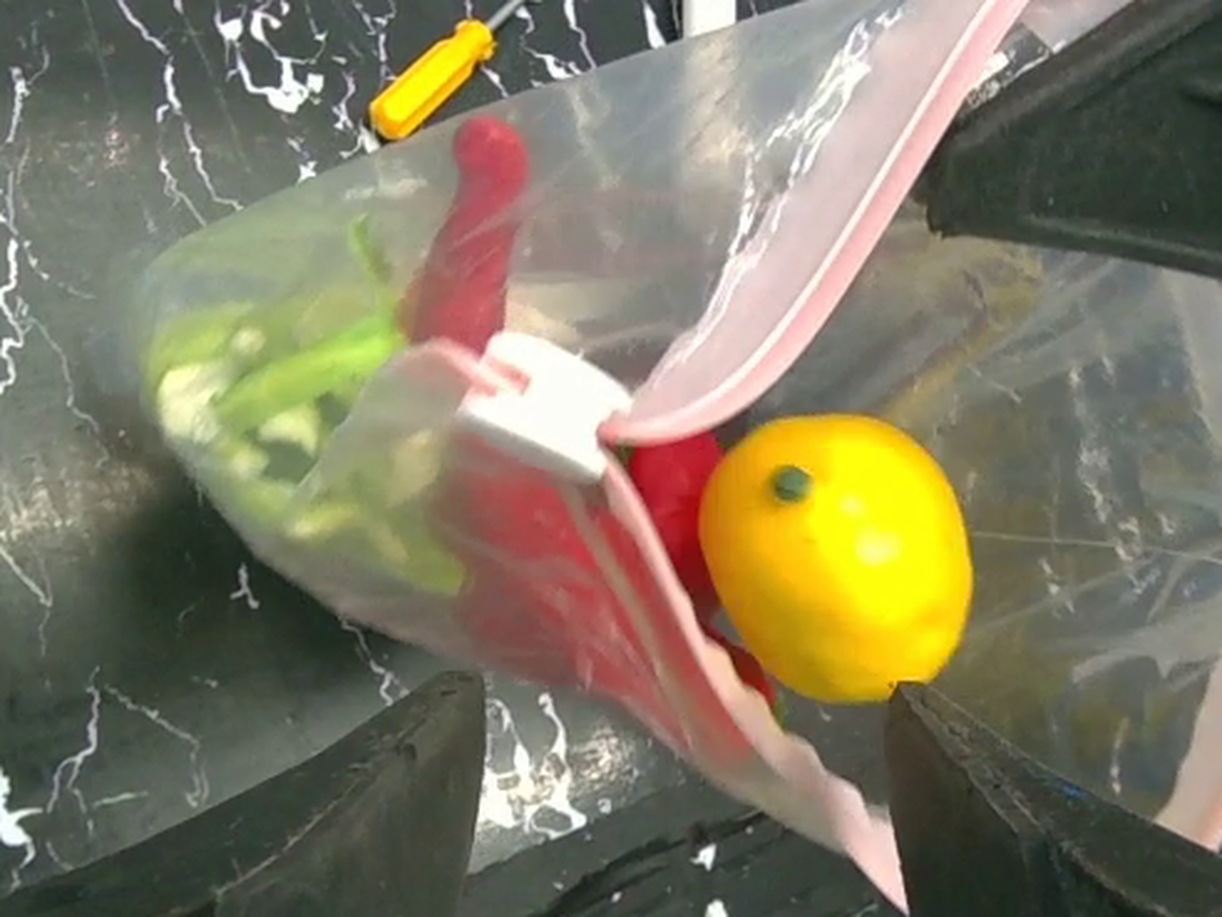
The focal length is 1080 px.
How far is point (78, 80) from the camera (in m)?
0.381
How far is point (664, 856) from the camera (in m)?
0.474
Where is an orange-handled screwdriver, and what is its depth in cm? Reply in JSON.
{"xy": [448, 63], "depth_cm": 44.0}
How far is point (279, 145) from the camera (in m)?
0.415
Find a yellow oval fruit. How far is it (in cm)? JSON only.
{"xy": [835, 542], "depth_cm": 19.1}
